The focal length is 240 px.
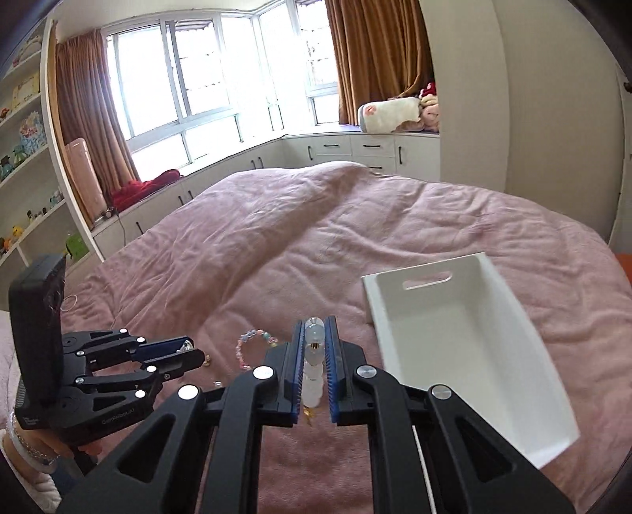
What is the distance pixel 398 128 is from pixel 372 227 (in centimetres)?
123.5

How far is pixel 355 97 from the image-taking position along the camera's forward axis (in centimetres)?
172.1

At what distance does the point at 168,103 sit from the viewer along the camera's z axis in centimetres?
156.9

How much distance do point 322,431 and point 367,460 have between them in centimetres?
6.8

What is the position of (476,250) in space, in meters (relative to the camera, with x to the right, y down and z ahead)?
(0.339, -0.027, 0.432)

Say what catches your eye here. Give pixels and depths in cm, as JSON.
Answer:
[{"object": "white bin", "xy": [466, 340], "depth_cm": 29.5}]

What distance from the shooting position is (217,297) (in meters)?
0.44

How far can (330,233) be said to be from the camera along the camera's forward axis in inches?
21.19

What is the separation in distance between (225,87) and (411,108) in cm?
197.7

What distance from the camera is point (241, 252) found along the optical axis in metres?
0.51

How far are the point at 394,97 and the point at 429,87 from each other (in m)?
0.47

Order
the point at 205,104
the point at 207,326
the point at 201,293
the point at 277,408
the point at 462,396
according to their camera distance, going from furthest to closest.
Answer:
the point at 205,104, the point at 201,293, the point at 207,326, the point at 462,396, the point at 277,408

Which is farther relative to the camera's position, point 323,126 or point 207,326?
point 323,126

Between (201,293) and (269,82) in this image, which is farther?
(269,82)

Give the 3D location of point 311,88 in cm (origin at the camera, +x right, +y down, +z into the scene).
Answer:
(-4.1, -184.5, 209.0)

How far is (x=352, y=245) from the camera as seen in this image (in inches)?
19.71

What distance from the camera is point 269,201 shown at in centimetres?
70.4

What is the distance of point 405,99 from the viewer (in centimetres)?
126.9
